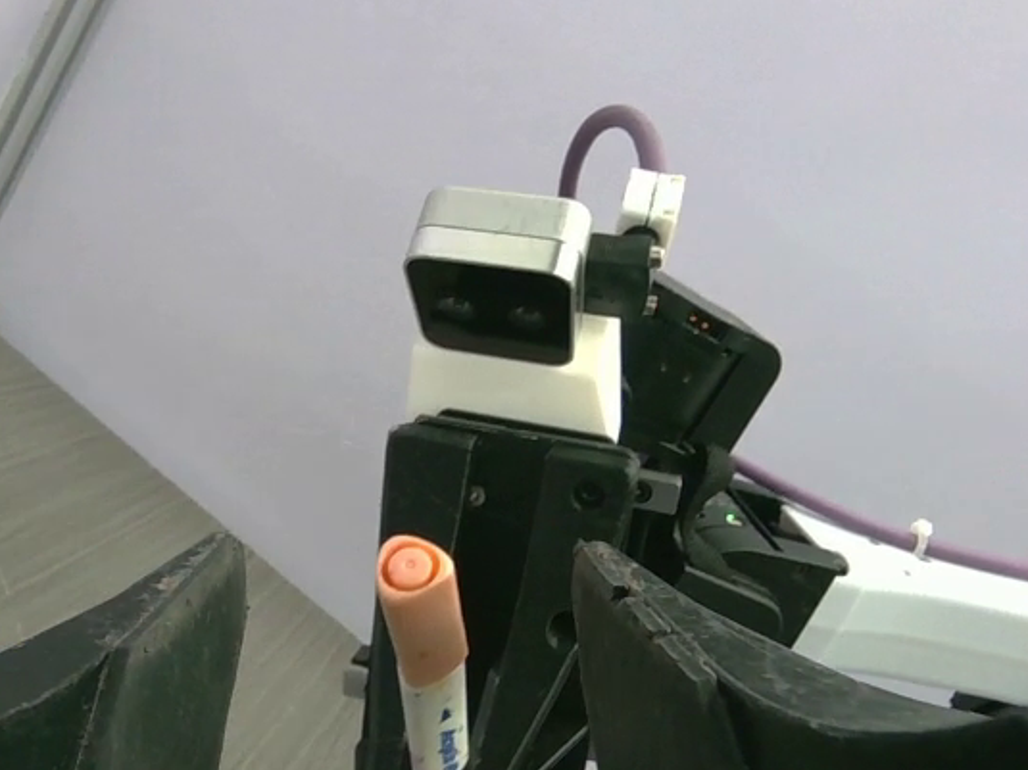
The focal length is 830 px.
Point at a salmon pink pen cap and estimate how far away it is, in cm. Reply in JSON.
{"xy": [423, 607], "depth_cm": 12.8}
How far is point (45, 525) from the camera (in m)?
0.624
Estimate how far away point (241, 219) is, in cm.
74.2
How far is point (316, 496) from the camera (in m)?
0.777
